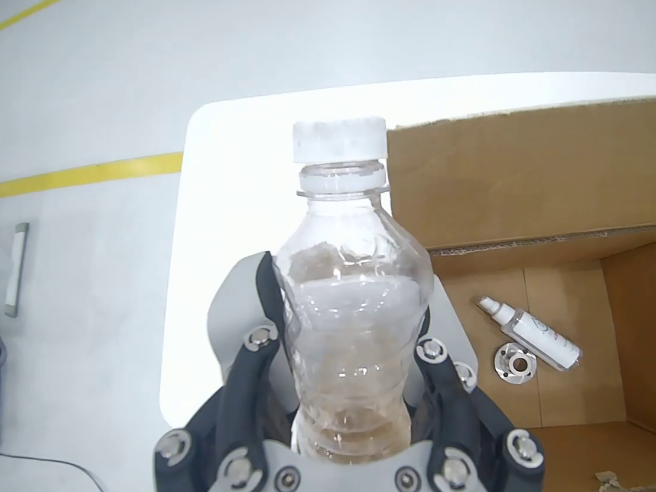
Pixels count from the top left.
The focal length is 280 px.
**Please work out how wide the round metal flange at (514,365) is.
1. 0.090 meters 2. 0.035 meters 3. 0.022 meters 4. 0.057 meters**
4. 0.057 meters

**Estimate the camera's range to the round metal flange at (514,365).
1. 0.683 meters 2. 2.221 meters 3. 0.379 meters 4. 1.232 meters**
3. 0.379 meters

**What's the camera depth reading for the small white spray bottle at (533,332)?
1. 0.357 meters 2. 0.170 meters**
1. 0.357 meters

